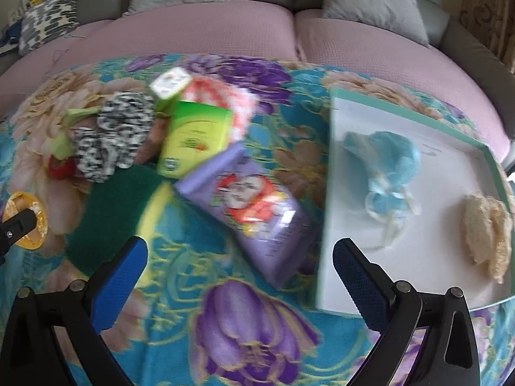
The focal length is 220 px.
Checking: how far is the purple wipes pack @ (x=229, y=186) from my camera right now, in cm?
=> About 15.1 centimetres.
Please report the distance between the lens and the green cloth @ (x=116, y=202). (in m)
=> About 0.148 metres.
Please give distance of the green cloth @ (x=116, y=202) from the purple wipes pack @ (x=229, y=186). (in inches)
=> About 3.4 inches.
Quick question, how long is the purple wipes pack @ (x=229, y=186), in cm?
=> About 10.1 centimetres.
